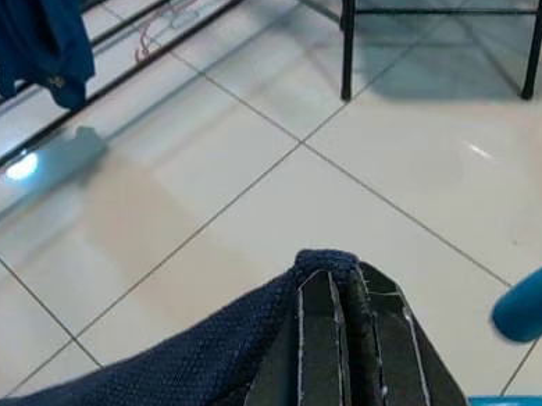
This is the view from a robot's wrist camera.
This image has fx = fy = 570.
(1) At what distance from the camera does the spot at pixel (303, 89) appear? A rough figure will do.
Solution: around 1.16 meters
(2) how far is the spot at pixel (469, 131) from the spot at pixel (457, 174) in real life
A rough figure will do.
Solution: around 0.12 meters
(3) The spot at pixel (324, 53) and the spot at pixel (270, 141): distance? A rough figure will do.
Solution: around 0.28 meters
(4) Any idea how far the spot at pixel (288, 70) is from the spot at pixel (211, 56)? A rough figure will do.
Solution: around 0.17 meters
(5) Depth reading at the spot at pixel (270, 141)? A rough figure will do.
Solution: around 1.08 meters
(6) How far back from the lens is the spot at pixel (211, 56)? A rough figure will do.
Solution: around 1.20 meters
